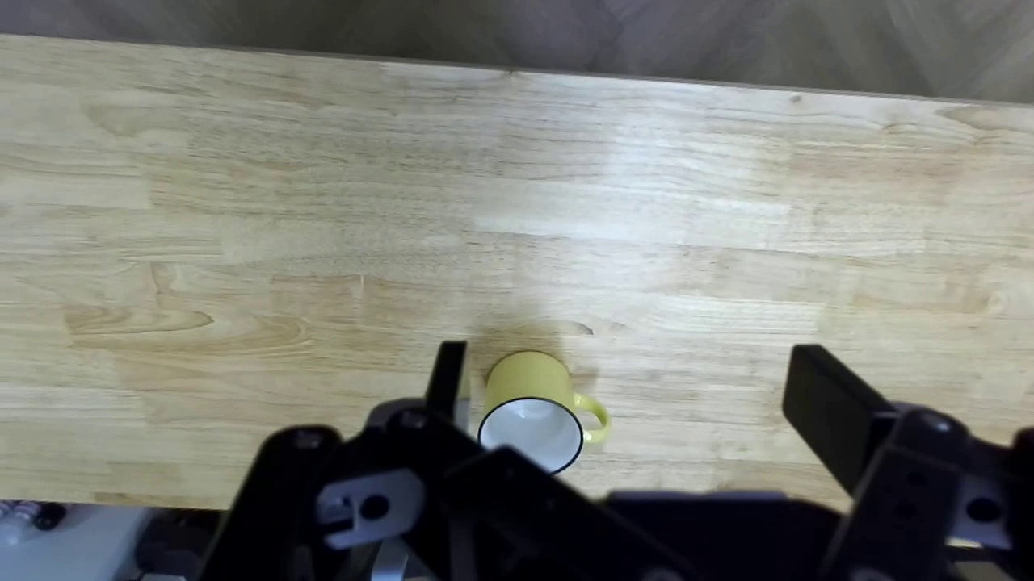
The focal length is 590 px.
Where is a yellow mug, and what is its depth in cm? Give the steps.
Location: (529, 422)
Opposite edges: (487, 390), (607, 435)
Span in the image = √((607 − 487)² + (435 − 390)²) = 128 px
Physical span ≈ 12.4 cm
Depth = focal length × physical span ÷ span in the image = 590 × 12.4 ÷ 128 = 57.2 cm
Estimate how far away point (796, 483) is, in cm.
68.0
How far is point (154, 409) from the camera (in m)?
0.630
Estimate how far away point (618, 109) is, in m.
0.483
